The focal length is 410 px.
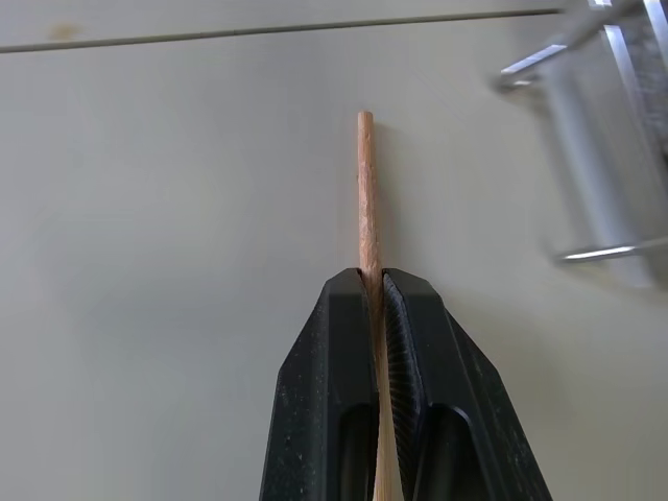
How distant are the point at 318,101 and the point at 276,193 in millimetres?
31

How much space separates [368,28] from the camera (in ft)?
0.423

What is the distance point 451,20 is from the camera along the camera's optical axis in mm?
136

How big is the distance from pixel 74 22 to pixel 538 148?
5.59 inches

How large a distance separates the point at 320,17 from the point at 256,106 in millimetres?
38

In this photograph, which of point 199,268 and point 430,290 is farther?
point 199,268

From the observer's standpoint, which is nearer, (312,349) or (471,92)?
(312,349)

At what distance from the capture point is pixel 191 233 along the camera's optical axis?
10.8 centimetres

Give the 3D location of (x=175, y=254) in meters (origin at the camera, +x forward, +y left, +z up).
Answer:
(0.107, 0.040, -0.001)

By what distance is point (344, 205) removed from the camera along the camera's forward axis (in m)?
0.114

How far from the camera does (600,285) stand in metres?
0.127

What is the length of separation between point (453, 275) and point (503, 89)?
0.065 meters

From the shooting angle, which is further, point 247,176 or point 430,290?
point 247,176

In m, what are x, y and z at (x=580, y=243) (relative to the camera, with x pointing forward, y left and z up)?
(0.128, -0.078, 0.002)

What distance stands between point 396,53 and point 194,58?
0.061m

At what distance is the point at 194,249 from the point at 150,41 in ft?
0.215

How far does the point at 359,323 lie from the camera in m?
0.071

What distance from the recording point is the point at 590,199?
12.0 cm

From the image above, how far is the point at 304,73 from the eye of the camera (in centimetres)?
12.2

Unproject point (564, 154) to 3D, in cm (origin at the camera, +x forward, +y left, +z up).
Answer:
(13.3, -7.6, 3.2)

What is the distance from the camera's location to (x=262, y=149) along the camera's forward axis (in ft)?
0.375
